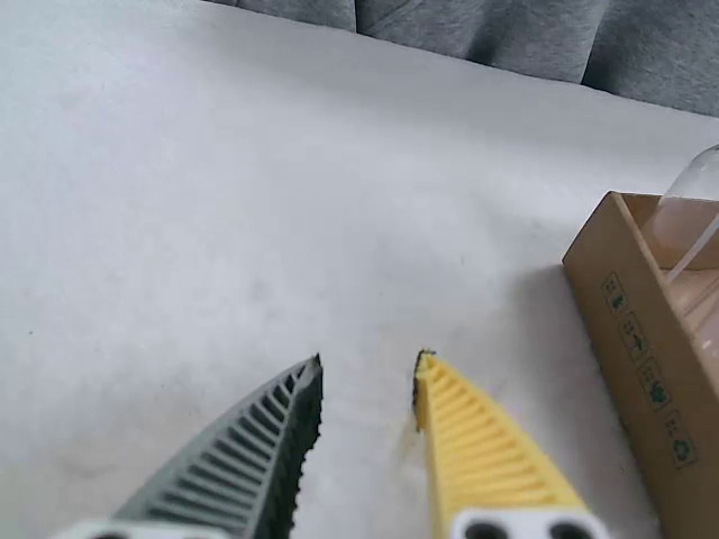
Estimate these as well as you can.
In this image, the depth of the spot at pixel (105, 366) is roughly 18.5 cm.
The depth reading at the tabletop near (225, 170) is 24.6 cm.
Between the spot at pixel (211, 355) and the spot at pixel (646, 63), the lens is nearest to the spot at pixel (211, 355).
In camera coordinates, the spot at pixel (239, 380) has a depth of 19.0 cm.
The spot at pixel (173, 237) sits 21.9 cm from the camera.
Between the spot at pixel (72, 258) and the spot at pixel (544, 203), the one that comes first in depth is the spot at pixel (72, 258).
